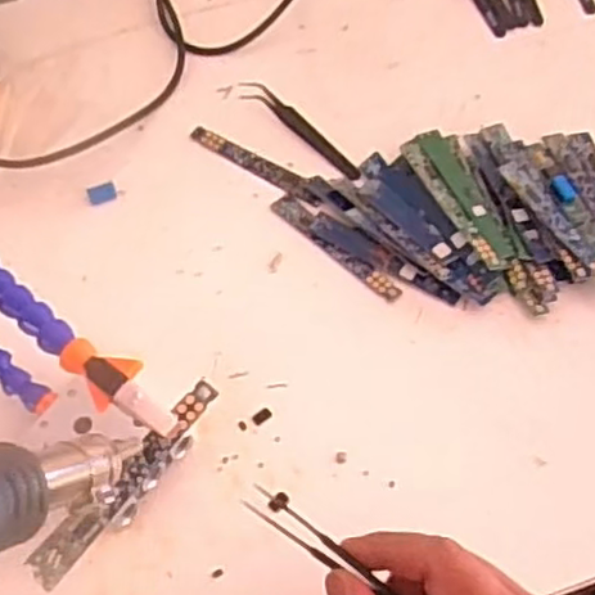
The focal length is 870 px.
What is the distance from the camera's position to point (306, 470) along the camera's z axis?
0.45 metres

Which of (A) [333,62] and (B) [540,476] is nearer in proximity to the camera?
(B) [540,476]

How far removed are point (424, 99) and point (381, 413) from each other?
8.78 inches

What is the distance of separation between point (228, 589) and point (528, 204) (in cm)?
27.2

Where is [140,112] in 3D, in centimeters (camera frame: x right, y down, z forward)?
(-10.2, -12.1, 58.5)

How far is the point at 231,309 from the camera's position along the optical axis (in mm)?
505

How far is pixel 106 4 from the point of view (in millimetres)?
639

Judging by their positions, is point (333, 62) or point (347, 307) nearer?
point (347, 307)

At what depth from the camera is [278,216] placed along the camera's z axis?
534 mm

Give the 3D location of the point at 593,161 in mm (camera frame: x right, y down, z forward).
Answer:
(184, -85, 531)

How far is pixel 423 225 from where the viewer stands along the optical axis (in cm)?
51.1

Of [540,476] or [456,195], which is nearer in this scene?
[540,476]

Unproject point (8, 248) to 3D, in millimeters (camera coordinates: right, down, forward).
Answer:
(-168, -28, 525)

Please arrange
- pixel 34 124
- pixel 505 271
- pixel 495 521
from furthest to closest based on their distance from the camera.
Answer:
pixel 34 124 → pixel 505 271 → pixel 495 521

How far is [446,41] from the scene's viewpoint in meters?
0.60

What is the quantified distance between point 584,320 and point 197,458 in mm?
226

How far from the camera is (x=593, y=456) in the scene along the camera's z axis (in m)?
0.44

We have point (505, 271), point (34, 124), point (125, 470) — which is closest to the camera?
point (125, 470)

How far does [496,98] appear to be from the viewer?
0.57 m

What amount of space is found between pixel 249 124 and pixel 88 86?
0.380 ft

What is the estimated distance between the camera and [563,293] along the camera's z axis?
1.577 ft

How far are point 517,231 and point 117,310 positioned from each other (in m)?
0.24

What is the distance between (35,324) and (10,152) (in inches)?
8.64
